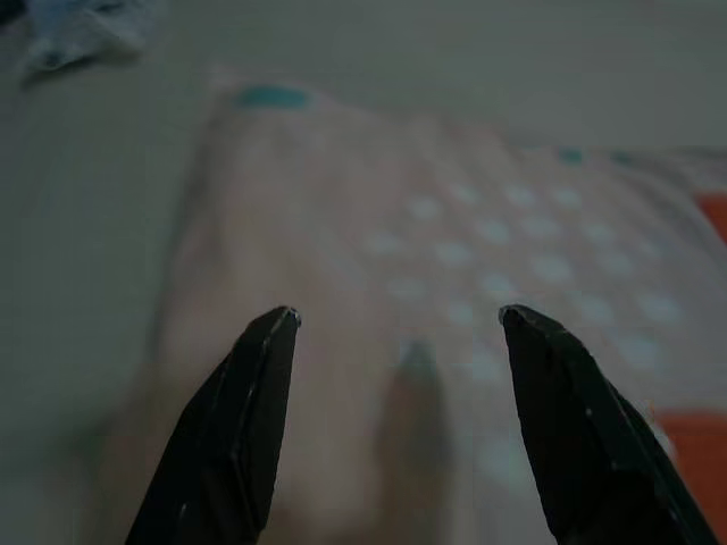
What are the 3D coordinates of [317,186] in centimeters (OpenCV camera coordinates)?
(-2.1, -3.8, 20.7)

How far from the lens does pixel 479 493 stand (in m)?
0.127

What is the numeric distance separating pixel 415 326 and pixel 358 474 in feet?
0.169

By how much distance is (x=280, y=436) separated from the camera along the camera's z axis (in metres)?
0.095

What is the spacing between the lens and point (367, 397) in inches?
5.59

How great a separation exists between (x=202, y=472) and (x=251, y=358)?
0.88 inches

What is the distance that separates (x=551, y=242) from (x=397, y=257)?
0.220 ft

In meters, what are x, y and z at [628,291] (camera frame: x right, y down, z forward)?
(0.101, 0.007, 0.175)

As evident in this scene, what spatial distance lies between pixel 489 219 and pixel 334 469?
12.3 cm

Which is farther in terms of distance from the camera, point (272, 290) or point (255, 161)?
point (255, 161)

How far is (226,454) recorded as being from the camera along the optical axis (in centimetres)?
6.8

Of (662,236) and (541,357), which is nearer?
(541,357)

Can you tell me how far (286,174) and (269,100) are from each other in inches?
3.19

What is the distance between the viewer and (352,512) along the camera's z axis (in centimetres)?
12.5

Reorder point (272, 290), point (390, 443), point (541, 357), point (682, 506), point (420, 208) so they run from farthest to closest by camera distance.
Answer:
point (420, 208) → point (272, 290) → point (390, 443) → point (541, 357) → point (682, 506)

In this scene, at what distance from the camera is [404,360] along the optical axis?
0.492ft

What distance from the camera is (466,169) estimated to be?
0.751 feet

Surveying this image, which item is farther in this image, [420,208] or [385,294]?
[420,208]

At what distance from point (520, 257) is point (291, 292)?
0.301 feet

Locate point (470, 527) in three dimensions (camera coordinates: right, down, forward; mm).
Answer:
(28, 67, 122)

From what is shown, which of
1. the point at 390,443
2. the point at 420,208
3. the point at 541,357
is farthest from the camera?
the point at 420,208

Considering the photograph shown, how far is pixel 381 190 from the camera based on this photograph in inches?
8.24

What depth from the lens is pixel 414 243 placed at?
187 mm
